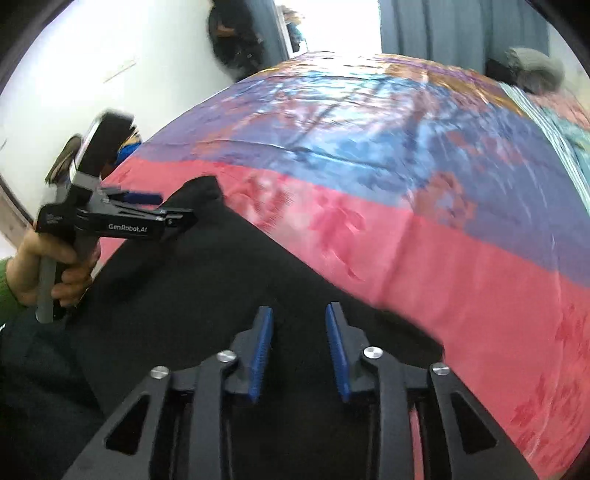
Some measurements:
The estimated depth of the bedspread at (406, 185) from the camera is 27.0 cm.
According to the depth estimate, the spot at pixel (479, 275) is 18.2 cm from the camera.
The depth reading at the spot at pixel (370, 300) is 19.9 cm.
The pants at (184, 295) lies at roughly 15.8 cm from the camera.
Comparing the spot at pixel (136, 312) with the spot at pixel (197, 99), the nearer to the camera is the spot at pixel (136, 312).
